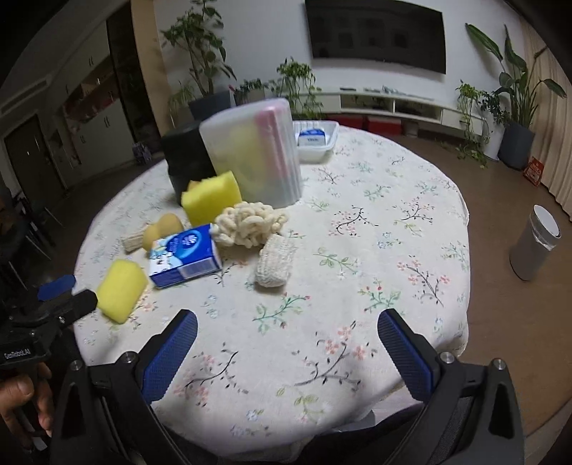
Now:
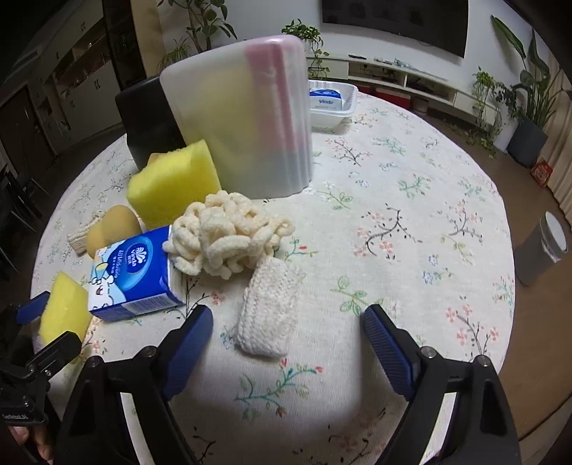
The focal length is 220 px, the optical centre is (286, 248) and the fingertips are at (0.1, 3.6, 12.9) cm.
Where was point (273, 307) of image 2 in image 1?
[277, 256]
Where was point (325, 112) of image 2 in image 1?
[311, 148]
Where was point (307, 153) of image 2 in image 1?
[297, 179]
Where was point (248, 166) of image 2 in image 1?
[259, 188]
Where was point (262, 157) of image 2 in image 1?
[268, 182]
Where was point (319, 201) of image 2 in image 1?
[306, 208]
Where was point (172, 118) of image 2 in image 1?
[206, 156]
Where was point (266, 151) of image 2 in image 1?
[269, 178]
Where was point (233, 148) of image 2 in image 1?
[249, 177]
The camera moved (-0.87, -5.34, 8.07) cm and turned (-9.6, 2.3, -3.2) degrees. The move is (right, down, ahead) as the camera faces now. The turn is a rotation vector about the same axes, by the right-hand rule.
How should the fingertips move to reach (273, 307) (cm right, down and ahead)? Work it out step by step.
Match in image 1: (277, 256)
Lens distortion: small
Corrected for the turn = (277, 256) rotated by (9.6, -2.3, 3.2) degrees = (269, 218)
Parallax in y = 218 − 307 = -89 px
Pixels from centre = 218 − 248 = -30 px
Depth = (focal length × move down − pixels from centre × move ahead) / parallax = (220 × (-5.34) − (-30) × 8.07) / (-89) = (-1174.8 − (-242.1)) / (-89) = -932.7 / (-89) = 10.5 cm
Right of the camera = (x − centre x) × depth / focal length = (273 − 286) × 10.5 / 220 = -0.6 cm
Down from the camera = (y − centre y) × depth / focal length = (307 − 248) × 10.5 / 220 = 2.8 cm
Offset = (right, down, depth) − fingertips = (-0.6, 2.8, 10.5) − (0.1, 3.6, 12.9) = (-0.7, -0.8, -2.4) cm
Between the fingers? maybe
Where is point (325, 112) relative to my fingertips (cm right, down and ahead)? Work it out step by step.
Match in image 1: (311, 148)
Lens distortion: too large to triangulate
Estimated depth ≈ 22.1 cm
Right of the camera ≈ 4.6 cm
Down from the camera ≈ -16.0 cm
Offset = (right, down, depth) − fingertips = (4.6, -16.0, 22.1) − (0.1, 3.6, 12.9) = (4.5, -19.6, 9.2) cm
Between the fingers? no
